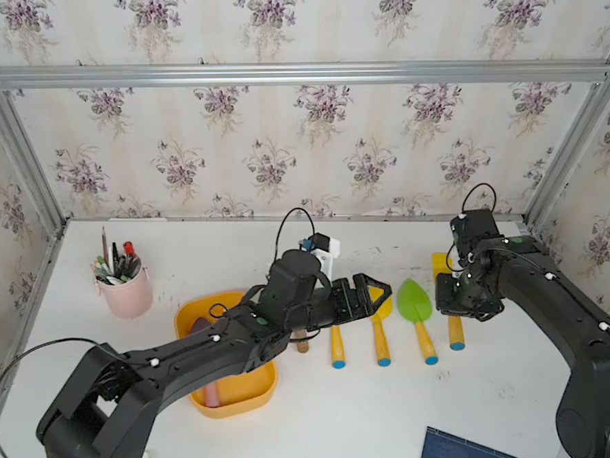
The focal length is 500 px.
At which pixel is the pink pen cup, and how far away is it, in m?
(120, 278), 0.956 m
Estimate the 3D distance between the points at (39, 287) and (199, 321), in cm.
42.2
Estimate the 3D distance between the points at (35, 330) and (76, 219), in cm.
33.2
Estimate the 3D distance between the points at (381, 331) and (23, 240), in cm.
81.5
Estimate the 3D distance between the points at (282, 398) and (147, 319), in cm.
34.0
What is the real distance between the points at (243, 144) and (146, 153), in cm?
22.3
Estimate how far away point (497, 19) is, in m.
0.923
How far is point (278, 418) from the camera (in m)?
0.927
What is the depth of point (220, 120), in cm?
107.5
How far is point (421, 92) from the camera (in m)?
1.036
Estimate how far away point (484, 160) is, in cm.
116.3
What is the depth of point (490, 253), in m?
0.664
